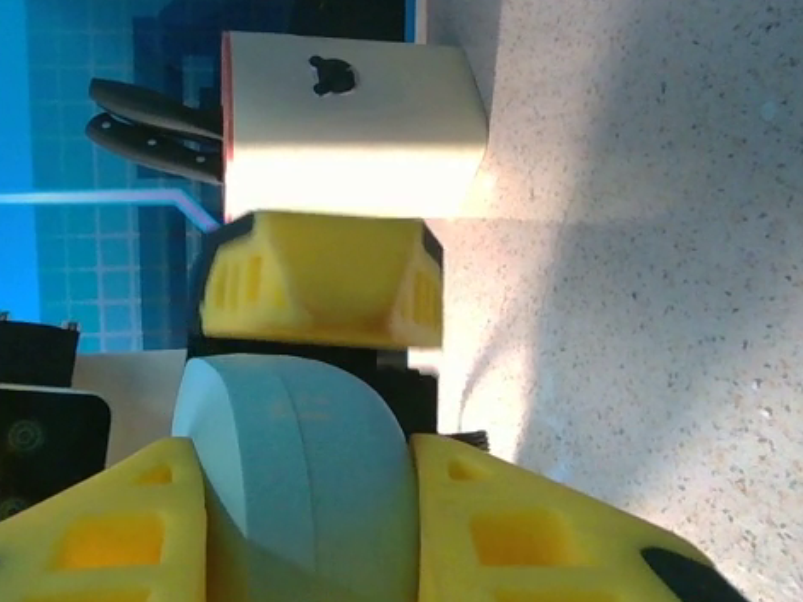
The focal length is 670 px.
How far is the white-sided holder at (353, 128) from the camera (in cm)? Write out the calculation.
True size ≈ 20.2 cm
Edge pixels: (225, 123), (486, 129)
Size in the image = sqrt((486 - 225)^2 + (129 - 123)^2) = 261 px
Distance from the camera = focal length * true size / size in the image = 670 * 20.2 / 261 = 51.9 cm
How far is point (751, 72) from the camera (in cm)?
26.7
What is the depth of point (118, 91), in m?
0.57
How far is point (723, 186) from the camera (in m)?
0.28
